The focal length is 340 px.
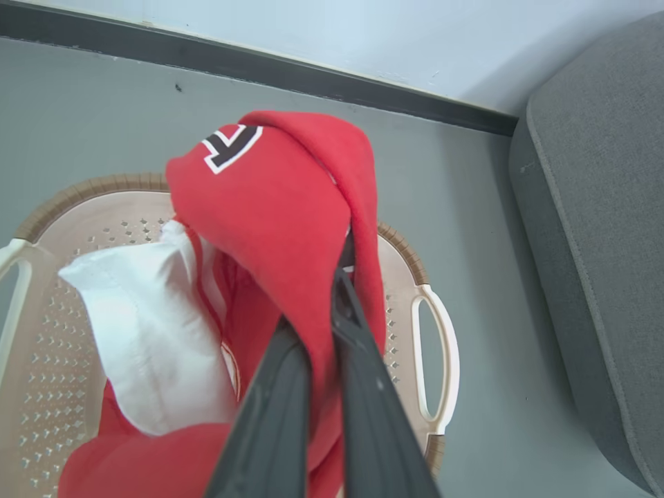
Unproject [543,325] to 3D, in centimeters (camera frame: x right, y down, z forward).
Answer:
(33.9, 12.3, 53.3)

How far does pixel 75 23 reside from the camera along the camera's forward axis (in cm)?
37.0

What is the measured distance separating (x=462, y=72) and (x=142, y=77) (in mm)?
448

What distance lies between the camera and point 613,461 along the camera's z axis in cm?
39.6

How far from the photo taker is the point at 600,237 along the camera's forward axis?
40.9 cm

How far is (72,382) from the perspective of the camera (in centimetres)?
25.1

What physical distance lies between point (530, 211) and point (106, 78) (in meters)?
0.611

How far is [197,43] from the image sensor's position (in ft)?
1.368

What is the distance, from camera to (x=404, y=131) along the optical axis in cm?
56.2

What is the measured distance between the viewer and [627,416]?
0.366m

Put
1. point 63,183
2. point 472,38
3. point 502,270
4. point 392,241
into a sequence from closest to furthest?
point 392,241
point 63,183
point 472,38
point 502,270

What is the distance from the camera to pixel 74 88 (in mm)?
376

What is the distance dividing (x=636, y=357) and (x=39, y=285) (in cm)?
56.4

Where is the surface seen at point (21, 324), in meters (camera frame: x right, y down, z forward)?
(-0.188, 0.046, 0.187)

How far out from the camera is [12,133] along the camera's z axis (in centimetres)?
33.5

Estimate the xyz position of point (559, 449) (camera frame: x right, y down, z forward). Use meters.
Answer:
(0.333, 0.293, 0.470)

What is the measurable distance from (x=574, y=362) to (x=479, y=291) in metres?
0.151

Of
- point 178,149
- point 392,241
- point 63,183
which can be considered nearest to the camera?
point 392,241

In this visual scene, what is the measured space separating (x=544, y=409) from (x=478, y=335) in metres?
0.152

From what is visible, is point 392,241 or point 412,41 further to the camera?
point 412,41

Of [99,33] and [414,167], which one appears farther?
[414,167]

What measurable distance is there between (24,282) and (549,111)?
61.3 centimetres

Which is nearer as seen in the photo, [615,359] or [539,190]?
[615,359]
